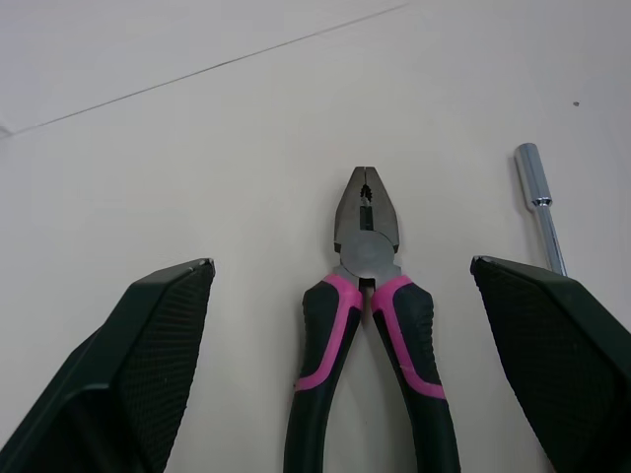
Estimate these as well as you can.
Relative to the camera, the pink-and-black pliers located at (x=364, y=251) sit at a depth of 14.1 cm.
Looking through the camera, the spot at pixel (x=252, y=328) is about 14.3 cm away.
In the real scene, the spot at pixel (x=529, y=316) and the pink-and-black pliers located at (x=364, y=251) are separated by 7.1 cm, point to point.
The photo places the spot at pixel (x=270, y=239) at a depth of 16.1 cm.
